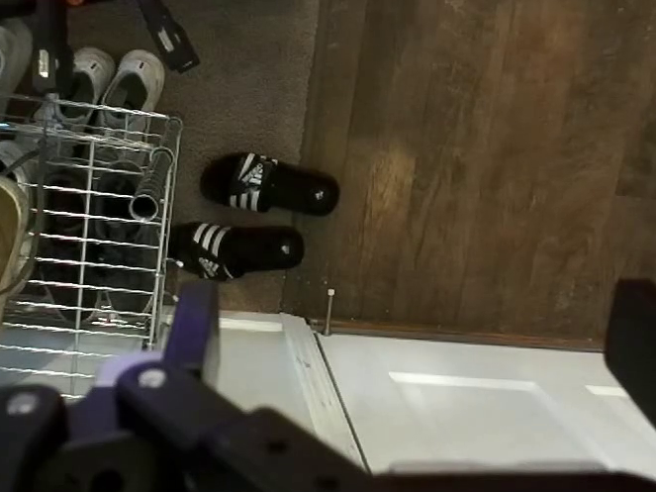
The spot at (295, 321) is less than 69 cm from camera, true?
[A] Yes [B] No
B
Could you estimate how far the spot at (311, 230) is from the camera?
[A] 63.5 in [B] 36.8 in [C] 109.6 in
A
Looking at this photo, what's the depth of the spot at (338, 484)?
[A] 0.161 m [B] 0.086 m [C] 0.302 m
B
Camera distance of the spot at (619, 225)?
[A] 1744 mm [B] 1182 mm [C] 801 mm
A
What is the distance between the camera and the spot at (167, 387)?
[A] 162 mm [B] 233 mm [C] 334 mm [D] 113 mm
D
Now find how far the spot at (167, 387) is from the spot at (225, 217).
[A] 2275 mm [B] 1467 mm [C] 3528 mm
B
